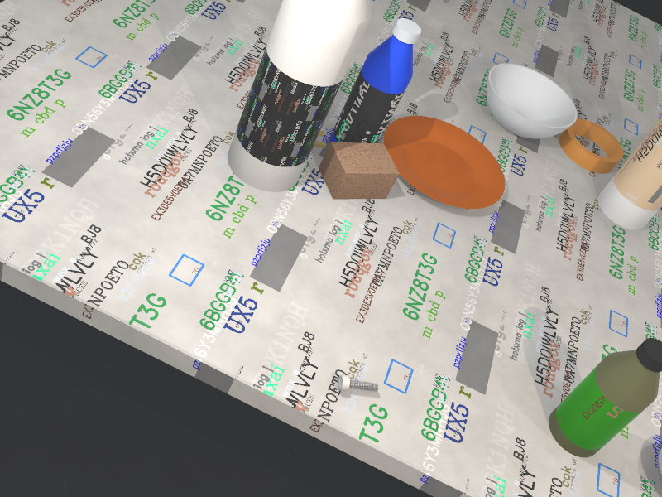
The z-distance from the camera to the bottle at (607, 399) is 0.819 m.
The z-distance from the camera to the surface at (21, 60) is 0.984 m.
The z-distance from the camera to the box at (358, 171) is 0.993 m.
